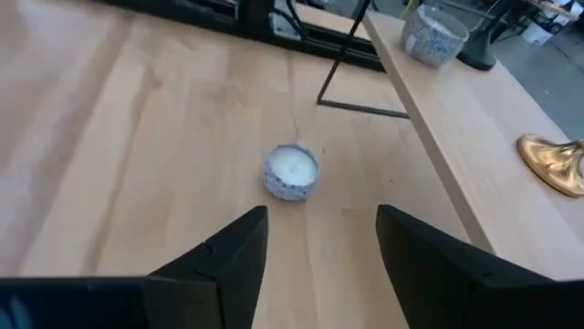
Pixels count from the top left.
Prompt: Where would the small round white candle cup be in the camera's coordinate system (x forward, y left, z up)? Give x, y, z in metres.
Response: (0.318, 0.003, 0.001)

